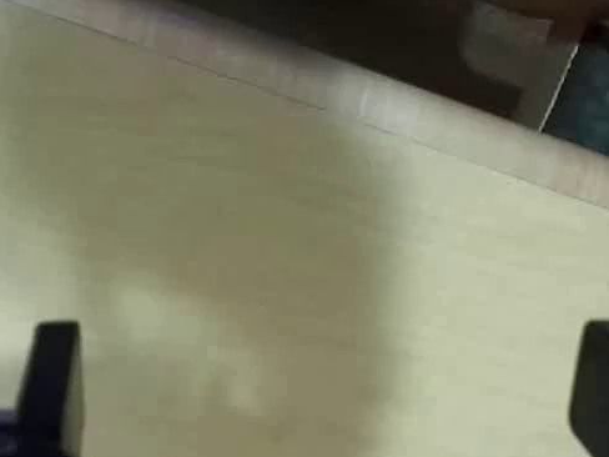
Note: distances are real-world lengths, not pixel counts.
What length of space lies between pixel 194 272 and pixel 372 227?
99mm

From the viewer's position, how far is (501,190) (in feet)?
1.692

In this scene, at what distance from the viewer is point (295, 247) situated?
1.620ft

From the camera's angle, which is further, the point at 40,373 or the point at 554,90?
the point at 554,90

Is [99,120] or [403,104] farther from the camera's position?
[403,104]

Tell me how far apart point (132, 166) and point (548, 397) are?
28.0cm

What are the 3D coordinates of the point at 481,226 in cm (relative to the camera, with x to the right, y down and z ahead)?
(9.3, 0.0, 51.9)

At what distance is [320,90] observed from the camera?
0.474 m

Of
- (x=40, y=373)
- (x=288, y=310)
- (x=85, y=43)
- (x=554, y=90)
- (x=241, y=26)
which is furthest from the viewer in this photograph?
(x=554, y=90)

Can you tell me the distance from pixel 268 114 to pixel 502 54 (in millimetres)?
1038

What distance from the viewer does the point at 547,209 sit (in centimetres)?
52.5

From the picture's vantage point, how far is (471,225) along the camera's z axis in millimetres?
516

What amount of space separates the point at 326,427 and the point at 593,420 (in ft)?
1.229

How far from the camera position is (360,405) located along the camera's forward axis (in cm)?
52.9

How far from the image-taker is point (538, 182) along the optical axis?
521mm

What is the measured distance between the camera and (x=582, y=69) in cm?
141.9

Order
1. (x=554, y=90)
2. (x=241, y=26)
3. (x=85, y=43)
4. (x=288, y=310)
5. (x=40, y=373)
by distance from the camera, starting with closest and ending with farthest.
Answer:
(x=40, y=373)
(x=85, y=43)
(x=241, y=26)
(x=288, y=310)
(x=554, y=90)

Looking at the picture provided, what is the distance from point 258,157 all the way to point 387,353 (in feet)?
0.448

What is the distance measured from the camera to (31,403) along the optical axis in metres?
0.123

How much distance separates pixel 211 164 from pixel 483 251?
16.0 cm

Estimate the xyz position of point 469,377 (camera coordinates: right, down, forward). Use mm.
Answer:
(93, 86, 542)

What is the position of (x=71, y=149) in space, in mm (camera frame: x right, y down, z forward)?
(-116, -40, 449)
